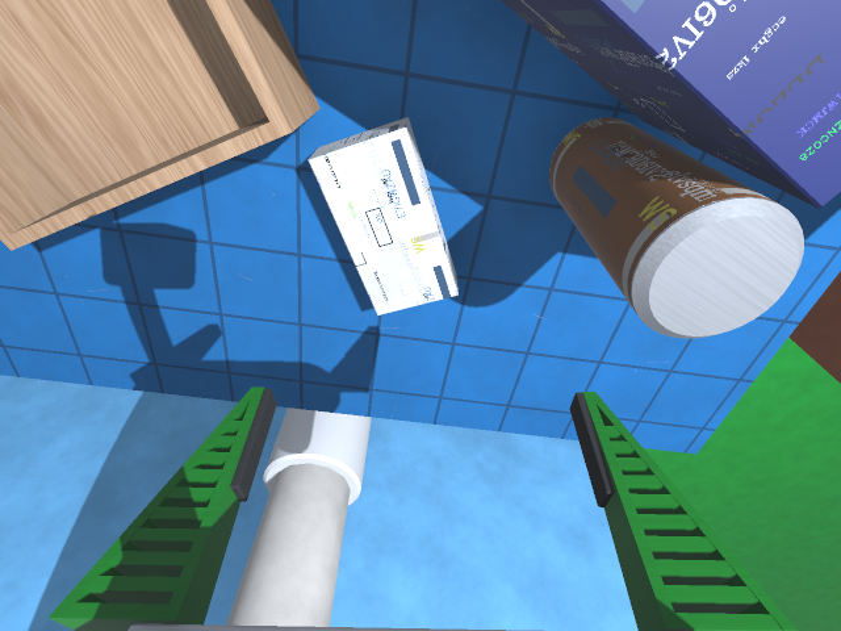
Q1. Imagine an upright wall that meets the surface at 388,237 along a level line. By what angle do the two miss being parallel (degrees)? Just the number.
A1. 90

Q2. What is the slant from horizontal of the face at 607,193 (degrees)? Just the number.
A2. 90

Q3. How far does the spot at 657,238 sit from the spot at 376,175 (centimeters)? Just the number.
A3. 14

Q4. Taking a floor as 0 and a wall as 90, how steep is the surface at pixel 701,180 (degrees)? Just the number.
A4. 90

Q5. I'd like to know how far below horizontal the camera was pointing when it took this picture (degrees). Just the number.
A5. 56

